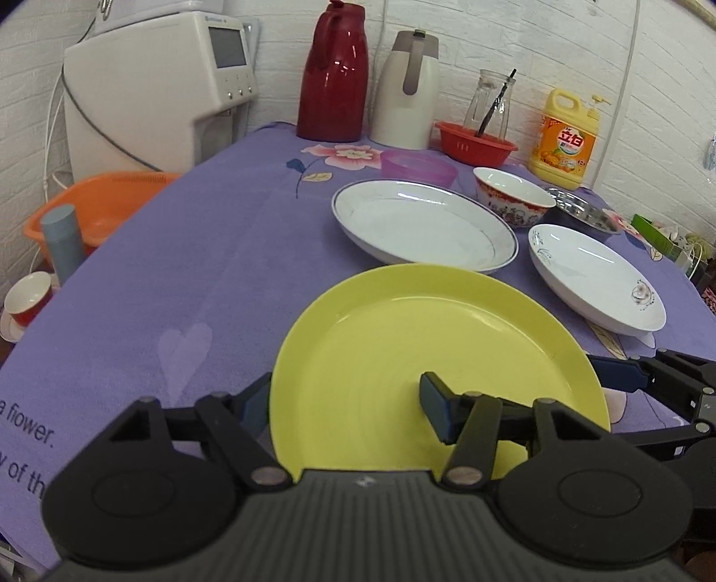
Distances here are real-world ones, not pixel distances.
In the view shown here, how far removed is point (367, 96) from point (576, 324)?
2.124 ft

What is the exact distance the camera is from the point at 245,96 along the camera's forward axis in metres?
0.588

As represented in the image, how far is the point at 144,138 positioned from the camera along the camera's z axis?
50.8 centimetres

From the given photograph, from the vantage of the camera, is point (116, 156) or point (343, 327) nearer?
point (343, 327)

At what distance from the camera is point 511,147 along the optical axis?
57.9cm

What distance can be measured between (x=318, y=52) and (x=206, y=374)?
1.907ft

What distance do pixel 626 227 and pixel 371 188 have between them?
59.5cm

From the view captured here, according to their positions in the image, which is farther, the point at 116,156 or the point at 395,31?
the point at 395,31

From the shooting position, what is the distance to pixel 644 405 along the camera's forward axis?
18.5 cm

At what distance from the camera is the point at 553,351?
0.178 meters

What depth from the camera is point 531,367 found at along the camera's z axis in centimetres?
17.5

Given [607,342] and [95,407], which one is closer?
[95,407]

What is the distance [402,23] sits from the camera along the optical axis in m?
0.562

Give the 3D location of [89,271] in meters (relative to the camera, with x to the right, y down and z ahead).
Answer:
(-0.232, -0.021, 0.203)

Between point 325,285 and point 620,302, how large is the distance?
31.6 cm

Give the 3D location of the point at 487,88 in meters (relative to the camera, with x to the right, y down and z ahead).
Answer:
(0.229, -0.403, 0.524)

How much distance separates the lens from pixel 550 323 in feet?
0.597

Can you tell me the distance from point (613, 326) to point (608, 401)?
67mm

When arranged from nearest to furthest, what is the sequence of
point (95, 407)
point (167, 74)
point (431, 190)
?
point (95, 407)
point (431, 190)
point (167, 74)

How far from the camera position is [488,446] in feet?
0.229

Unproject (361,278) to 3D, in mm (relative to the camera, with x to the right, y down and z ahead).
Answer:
(-4, -10, 178)

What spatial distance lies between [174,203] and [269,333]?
0.720ft

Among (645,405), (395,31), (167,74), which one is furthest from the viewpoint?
(395,31)
